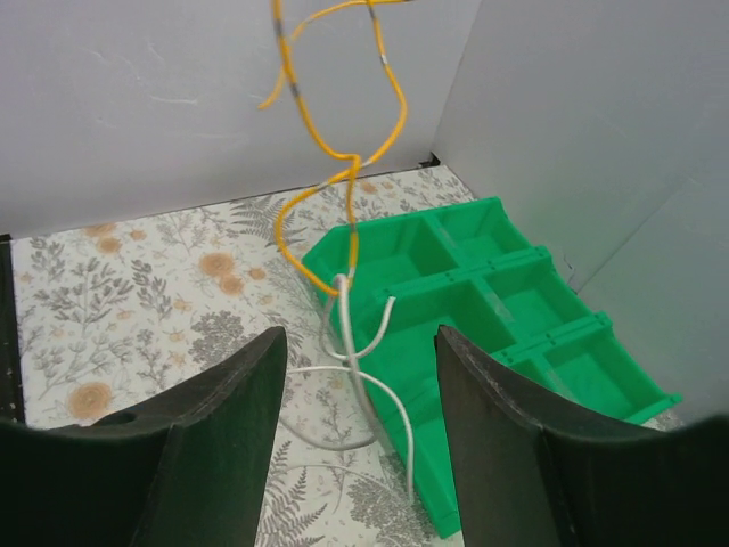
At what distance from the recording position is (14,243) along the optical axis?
560 mm

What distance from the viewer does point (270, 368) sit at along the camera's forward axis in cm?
12.3

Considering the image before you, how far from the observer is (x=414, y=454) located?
0.443m

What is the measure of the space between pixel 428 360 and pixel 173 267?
0.351 meters

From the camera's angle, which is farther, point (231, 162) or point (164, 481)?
point (231, 162)

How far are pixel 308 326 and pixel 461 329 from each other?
203 mm

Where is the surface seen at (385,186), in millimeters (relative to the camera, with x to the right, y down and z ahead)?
(36, -162, 788)

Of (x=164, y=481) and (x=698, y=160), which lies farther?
(x=698, y=160)

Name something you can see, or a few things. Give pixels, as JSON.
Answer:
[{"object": "white cables", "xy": [358, 372]}]

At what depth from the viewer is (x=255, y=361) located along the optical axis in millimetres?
108

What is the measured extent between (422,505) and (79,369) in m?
0.386

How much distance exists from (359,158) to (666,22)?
0.469m

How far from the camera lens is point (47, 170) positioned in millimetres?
568

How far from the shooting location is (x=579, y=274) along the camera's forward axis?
27.09 inches

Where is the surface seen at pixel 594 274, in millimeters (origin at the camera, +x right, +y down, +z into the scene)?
(344, -7, 667)

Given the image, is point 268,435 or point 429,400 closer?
point 268,435

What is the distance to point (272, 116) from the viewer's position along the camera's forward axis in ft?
2.211

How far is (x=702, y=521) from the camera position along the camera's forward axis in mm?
37
